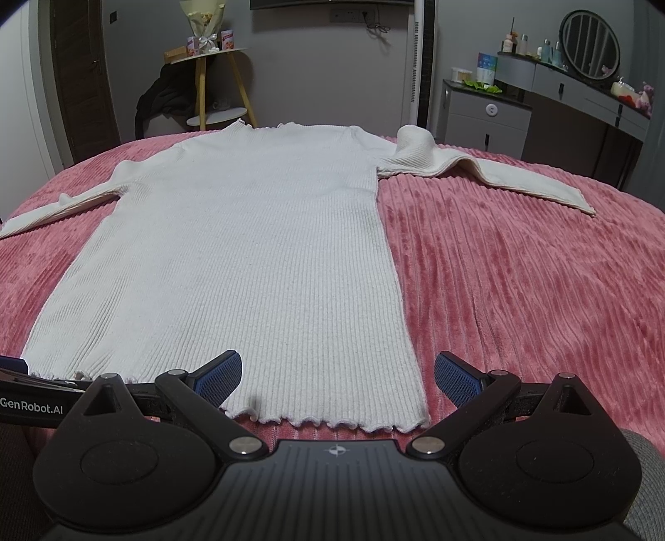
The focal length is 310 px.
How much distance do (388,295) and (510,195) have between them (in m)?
0.258

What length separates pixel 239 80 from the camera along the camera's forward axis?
4.993 feet

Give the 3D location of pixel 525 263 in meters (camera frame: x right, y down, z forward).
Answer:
(0.176, -0.017, 0.248)

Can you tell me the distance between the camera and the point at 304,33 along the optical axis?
4.564ft

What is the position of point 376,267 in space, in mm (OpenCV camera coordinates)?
(31, -11, 235)

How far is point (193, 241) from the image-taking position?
10.45 inches

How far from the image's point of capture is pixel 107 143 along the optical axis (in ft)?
6.585

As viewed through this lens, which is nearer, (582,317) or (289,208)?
(582,317)

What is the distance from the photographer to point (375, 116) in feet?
5.602

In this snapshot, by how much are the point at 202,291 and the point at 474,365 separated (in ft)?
0.652

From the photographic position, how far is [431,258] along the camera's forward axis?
0.253 metres

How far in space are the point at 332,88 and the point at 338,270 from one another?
1811 mm

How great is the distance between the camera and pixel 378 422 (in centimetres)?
15.3

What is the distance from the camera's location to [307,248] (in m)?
0.252

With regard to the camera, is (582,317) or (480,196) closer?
(582,317)

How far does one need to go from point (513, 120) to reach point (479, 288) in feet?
4.502

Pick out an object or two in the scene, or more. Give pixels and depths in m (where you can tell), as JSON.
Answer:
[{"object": "yellow-legged side table", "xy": [202, 90], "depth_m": 1.344}, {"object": "oval mirror", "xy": [589, 45]}, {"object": "pink corduroy bedspread", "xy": [519, 291], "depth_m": 0.225}, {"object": "white ribbed long-sleeved sweater", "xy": [249, 258], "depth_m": 0.244}]

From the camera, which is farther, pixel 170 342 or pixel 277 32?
pixel 277 32
